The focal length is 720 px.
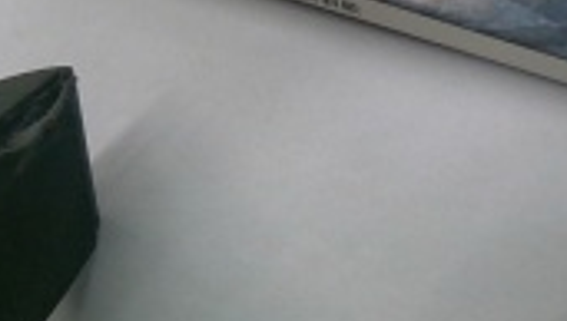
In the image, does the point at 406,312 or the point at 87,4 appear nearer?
the point at 406,312

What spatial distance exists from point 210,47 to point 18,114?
0.04 m

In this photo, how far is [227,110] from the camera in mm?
104

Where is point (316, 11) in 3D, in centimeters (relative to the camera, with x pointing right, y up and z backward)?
(0.5, 2.2, -10.7)

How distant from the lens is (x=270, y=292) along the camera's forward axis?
9.5 cm

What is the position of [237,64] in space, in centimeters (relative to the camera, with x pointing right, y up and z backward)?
(-0.6, 1.4, -10.6)

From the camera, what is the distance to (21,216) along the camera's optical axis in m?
0.08

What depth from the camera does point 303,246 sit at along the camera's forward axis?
0.10 m

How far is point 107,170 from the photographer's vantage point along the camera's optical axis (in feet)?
0.34

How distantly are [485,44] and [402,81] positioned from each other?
0.02 meters

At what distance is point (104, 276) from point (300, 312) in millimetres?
26

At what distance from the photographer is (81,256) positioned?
96 mm

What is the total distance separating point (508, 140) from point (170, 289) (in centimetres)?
4.9

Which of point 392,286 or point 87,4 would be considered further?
point 87,4

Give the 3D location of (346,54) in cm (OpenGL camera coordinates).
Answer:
(0.9, 1.5, -10.4)

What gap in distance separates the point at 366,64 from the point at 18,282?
0.05 m

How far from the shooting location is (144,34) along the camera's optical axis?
0.11m

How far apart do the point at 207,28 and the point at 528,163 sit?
0.05m

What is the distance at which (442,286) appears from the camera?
0.09 meters

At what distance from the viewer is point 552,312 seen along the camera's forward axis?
88 mm
